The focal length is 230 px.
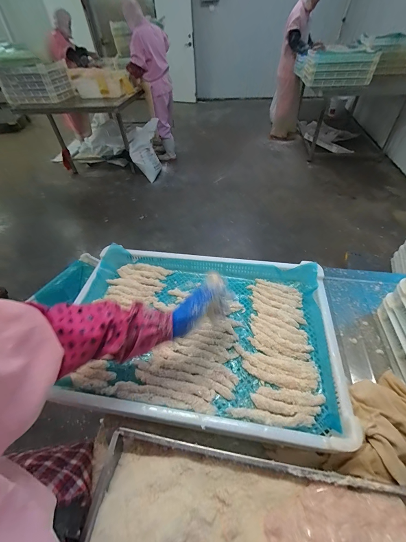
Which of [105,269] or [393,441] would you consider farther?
[105,269]

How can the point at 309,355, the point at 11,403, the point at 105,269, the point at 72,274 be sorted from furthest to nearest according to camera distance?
the point at 72,274, the point at 105,269, the point at 309,355, the point at 11,403

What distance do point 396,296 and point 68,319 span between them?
0.70 meters

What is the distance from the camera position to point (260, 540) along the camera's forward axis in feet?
1.11

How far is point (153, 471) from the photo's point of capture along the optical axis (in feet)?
1.30

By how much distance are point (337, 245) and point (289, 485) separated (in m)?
2.12

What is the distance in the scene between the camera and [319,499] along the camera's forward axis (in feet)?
1.15

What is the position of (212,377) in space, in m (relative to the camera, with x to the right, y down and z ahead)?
(0.018, 0.211, 0.461)

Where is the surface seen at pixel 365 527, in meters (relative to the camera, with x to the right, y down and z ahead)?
(0.228, 0.359, 0.327)

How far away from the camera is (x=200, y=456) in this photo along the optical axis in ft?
1.32

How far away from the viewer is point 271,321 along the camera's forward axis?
20.94 inches

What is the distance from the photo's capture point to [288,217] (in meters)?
2.24

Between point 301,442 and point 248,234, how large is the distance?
2.01m

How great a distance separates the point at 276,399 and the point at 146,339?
10.46 inches

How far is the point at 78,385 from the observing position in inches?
17.90

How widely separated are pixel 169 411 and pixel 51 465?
0.20 meters

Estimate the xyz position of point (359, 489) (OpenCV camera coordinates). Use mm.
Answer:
(239, 334, 357)

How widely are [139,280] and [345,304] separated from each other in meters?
0.58

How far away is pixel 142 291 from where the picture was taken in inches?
24.13

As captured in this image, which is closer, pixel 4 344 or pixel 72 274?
pixel 4 344

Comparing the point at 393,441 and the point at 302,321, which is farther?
the point at 302,321

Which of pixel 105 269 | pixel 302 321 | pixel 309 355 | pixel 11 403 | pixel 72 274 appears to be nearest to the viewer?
pixel 11 403

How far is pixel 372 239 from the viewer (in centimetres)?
218.9
